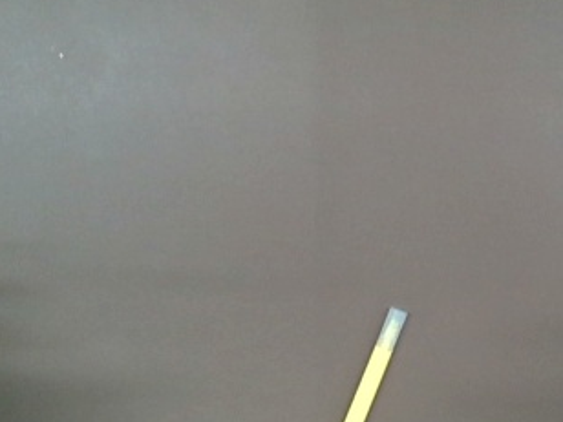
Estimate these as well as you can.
So is the spot at (x=196, y=375) further from the camera than 1000mm, would you say? no
Let me know the depth of the spot at (x=529, y=342). (Unit: millimeters) 590mm
Estimate how far the spot at (x=494, y=269) lies from the spot at (x=196, y=375) in the physical scene. (Unit: millimeters) 274mm
Estimate the distance from the camera to the spot at (x=426, y=293). (Unit: millimeters) 599mm
Estimate the camera's range to the spot at (x=552, y=315). (Unit: millimeters) 586mm
Work out how far the spot at (x=494, y=269) is from the camera's viewpoint. (Unit: millimeters) 590mm
Please report the distance between the lens and the spot at (x=399, y=218). (Unit: millimeters) 598mm
